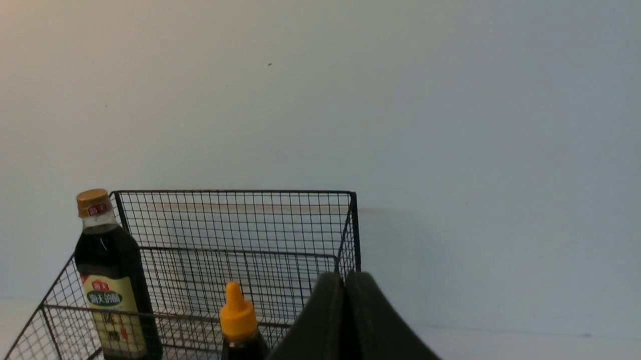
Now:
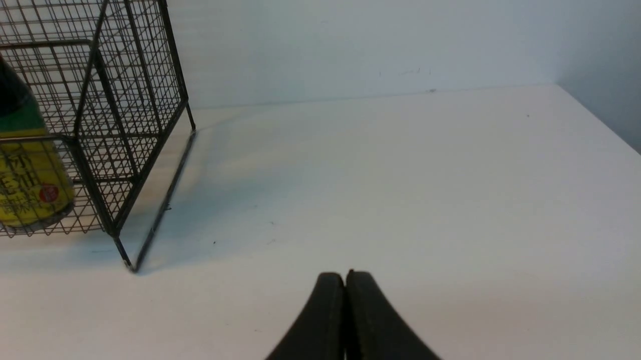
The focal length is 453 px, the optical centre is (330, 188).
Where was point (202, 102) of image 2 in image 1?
hidden
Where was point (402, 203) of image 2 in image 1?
out of view
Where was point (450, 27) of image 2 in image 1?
[613, 285]
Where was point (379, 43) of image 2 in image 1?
[541, 290]
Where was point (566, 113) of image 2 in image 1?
out of view
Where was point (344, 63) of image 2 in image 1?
[507, 301]
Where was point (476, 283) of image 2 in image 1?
out of view
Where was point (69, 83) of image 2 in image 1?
[282, 291]
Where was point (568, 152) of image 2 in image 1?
out of view
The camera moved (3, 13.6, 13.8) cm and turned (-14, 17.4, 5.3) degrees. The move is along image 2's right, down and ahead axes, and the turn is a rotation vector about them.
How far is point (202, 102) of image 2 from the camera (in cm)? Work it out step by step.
Same point in image 1: hidden, so can't triangulate
Depth: about 59.8 cm
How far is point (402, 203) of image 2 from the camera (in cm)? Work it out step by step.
Same point in image 1: out of view, so can't triangulate
Depth: about 43.3 cm
